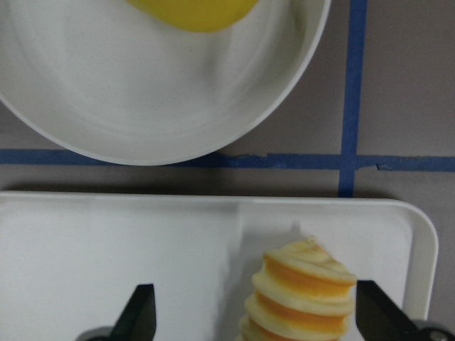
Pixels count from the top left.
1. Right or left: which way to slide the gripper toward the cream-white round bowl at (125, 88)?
Left, no doubt.
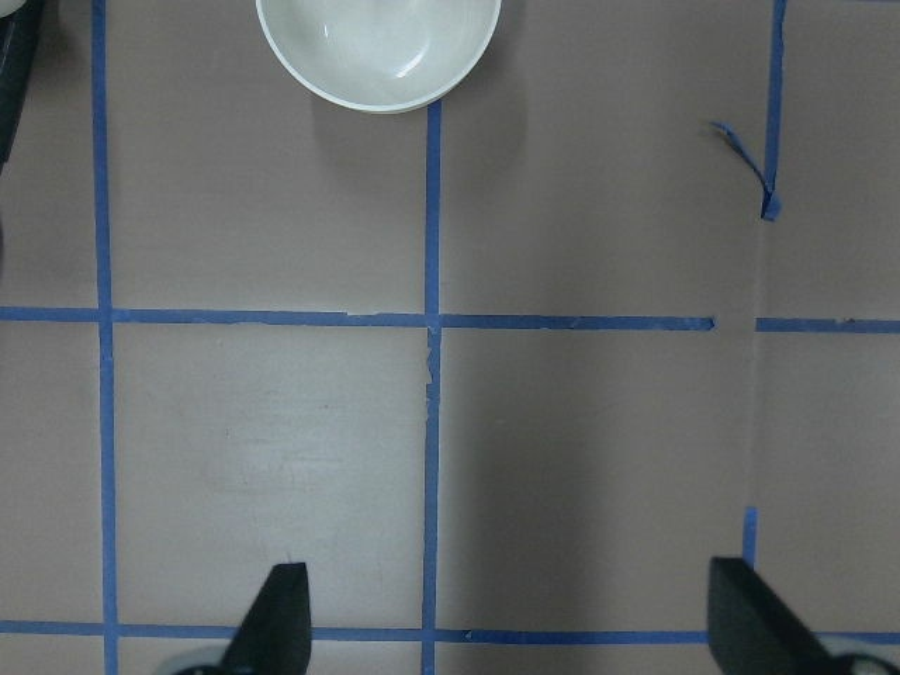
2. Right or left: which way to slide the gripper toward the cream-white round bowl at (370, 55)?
Left, no doubt.
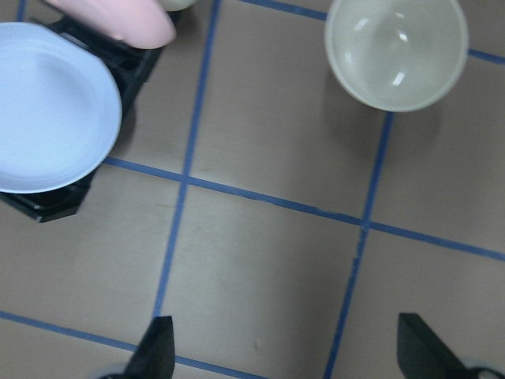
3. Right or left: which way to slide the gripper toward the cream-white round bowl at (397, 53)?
Right, no doubt.
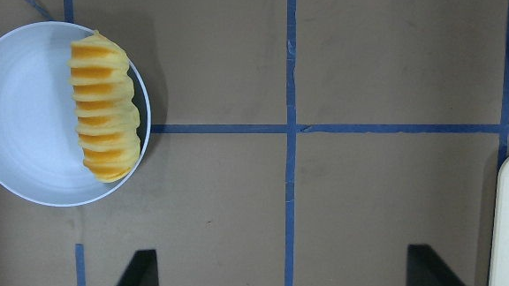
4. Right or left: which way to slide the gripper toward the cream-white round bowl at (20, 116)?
Left, no doubt.
